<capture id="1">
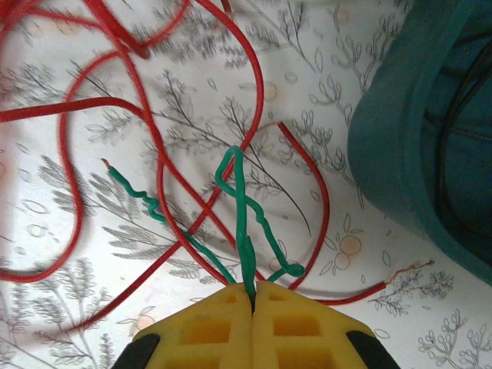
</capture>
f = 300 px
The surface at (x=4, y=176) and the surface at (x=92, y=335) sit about 8.6 centimeters from each other.
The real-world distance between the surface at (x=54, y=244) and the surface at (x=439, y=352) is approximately 22.6 centimeters.
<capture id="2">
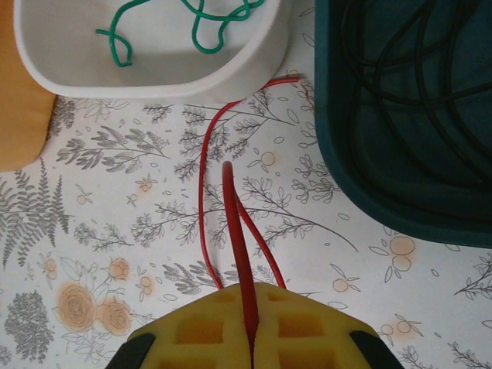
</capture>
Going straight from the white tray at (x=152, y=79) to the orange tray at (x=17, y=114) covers 10.3 centimeters.
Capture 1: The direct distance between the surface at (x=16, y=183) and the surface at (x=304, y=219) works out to 13.9 centimeters.
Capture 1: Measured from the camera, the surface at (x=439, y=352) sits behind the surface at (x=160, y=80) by 4.1 centimeters.
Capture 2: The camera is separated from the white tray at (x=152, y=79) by 22.0 centimeters.
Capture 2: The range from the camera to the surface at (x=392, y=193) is 16.7 centimeters.
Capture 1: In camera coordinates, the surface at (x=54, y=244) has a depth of 14.0 centimeters.
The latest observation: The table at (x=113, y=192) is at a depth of 23.6 centimeters.
